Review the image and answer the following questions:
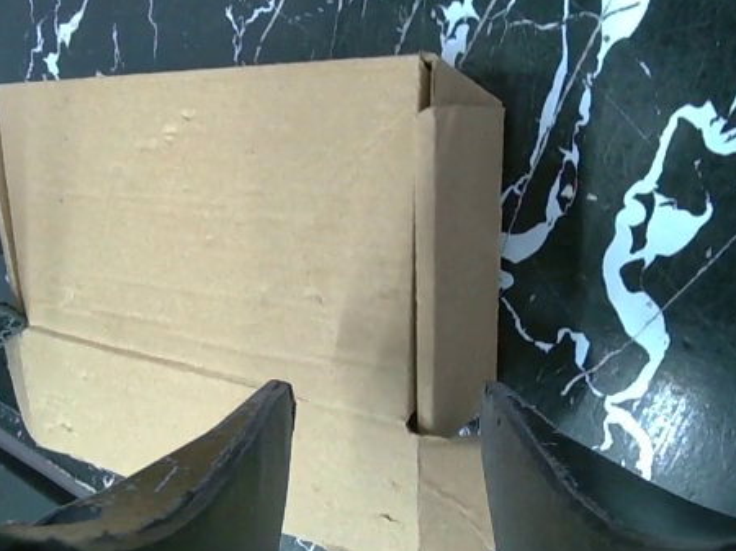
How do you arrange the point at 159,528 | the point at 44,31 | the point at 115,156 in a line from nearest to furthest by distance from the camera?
the point at 159,528
the point at 115,156
the point at 44,31

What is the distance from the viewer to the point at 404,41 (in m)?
0.21

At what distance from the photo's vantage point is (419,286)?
0.16m

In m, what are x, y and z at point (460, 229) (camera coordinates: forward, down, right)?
(0.163, -0.011, 0.024)

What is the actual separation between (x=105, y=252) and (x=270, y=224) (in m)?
0.07

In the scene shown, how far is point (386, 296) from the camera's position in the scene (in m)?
0.16

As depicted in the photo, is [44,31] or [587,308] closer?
[587,308]

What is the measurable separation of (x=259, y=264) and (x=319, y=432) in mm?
50

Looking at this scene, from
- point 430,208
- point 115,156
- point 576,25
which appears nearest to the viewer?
point 430,208

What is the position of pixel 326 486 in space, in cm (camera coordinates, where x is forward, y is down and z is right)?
(18.1, 6.1, -1.2)

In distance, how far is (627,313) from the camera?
0.19 meters

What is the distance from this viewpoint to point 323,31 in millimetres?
221

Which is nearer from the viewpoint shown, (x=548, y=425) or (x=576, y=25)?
(x=548, y=425)

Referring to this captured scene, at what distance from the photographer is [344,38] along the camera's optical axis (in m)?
0.22

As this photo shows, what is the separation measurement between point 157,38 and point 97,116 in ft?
0.22

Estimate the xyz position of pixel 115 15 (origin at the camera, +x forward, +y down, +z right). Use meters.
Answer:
(0.268, -0.104, -0.102)

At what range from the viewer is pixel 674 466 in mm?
186

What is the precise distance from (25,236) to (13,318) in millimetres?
33

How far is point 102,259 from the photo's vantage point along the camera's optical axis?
21.4 centimetres

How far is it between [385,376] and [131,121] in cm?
11.0

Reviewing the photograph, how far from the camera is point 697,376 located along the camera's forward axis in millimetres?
179

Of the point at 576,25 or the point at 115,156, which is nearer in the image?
the point at 576,25

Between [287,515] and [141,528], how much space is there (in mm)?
132
